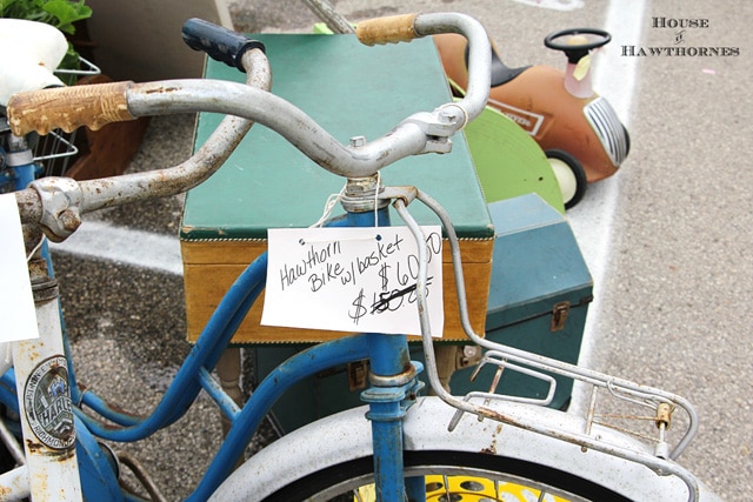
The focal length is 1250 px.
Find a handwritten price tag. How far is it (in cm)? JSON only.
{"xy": [351, 280], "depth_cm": 122.7}
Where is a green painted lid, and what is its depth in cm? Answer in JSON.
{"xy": [346, 114], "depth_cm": 184.0}
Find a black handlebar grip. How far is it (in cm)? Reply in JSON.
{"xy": [218, 42], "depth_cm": 127.2}
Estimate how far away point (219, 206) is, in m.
1.597
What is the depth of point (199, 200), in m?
1.607
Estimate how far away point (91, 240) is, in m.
2.628
